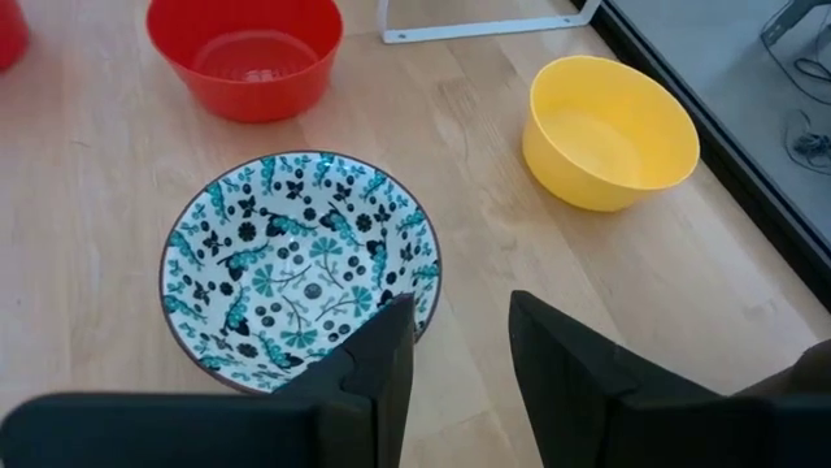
From the camera's perspective, does the hand sit right or left of the patterned bowl located at (301, 239)?
[A] right
[B] left

[A] right

right or left: where does the patterned bowl located at (301, 239) have to go to get to the yellow mini bowl located at (610, 138)?
[A] right
[B] left

[A] right

Measured against the yellow mini bowl located at (610, 138), does the red bowl located at (249, 50) sit left or right in the frame?
[A] left
[B] right

[A] left

Which way, up or down in the image, would the red bowl located at (249, 50) have to slide to end up at the yellow mini bowl located at (610, 138)?
[A] up
[B] down

[B] down

